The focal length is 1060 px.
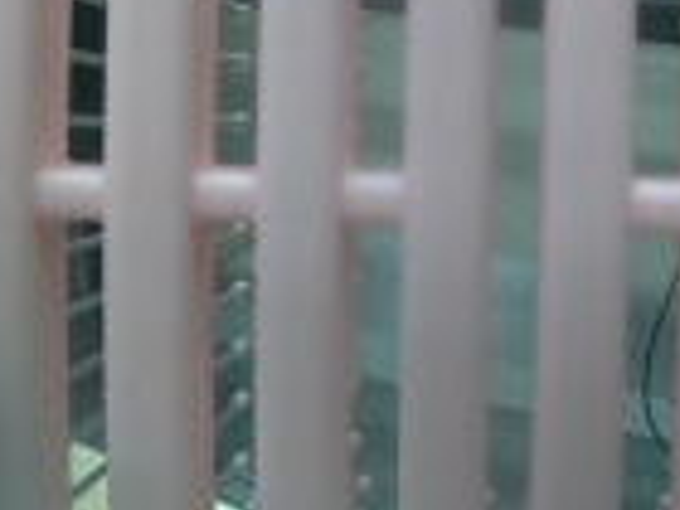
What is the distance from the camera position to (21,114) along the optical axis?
7.1 cm

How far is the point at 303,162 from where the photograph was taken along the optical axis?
0.067 metres

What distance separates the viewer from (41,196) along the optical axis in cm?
7.2

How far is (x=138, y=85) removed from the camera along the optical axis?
0.223ft

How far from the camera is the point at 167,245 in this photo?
0.070 meters

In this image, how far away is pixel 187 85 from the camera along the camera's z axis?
0.224 feet

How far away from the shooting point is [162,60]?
0.068 metres

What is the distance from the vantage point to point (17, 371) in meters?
0.073
